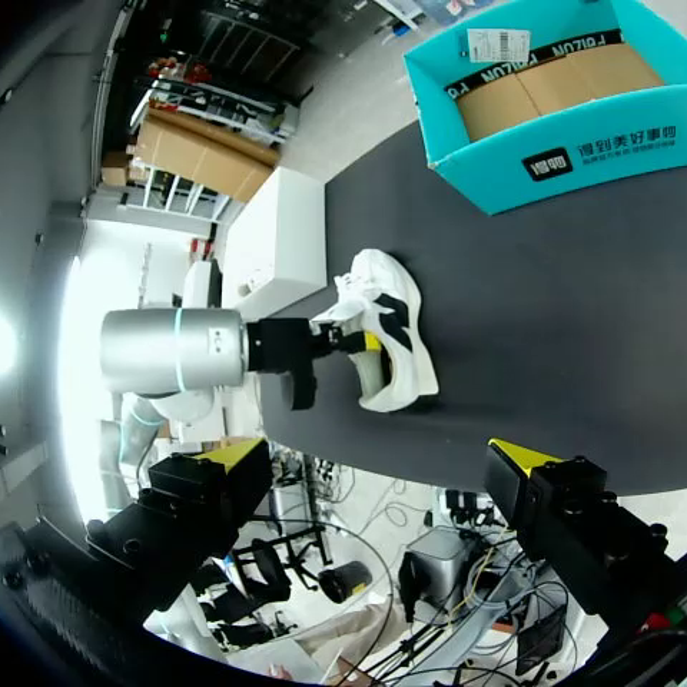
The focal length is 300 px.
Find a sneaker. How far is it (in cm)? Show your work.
Position in the image: (379, 299)
Opposite edges: (349, 274), (417, 398)
Size in the image = sqrt((417 - 349)**2 + (398 - 274)**2) = 141 px
Real size ~ 22.7 cm
Depth = focal length * real size / size in the image = 300 * 22.7 / 141 = 48.3 cm
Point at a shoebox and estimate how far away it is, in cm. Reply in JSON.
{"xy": [503, 108], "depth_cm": 37.3}
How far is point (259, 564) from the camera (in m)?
1.787
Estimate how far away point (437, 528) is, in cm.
111.4
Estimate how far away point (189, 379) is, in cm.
28.7
